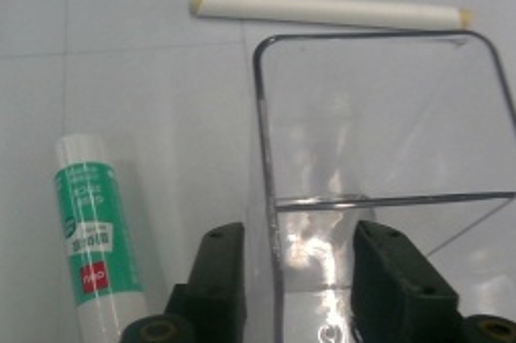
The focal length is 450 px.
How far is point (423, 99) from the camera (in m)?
0.227
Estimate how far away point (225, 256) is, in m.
0.091
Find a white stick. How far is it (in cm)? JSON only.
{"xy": [437, 21], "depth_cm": 23.4}
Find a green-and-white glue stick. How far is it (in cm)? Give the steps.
Position in the image: (107, 282)
Endpoints: (67, 258), (131, 246)
Span in the image = sqrt((131 - 67)^2 + (258 - 246)^2) = 65 px
Physical span ≈ 2.4 cm
Depth = focal length * physical span / span in the image = 450 * 2.4 / 65 = 16.6 cm
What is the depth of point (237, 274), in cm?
8.4
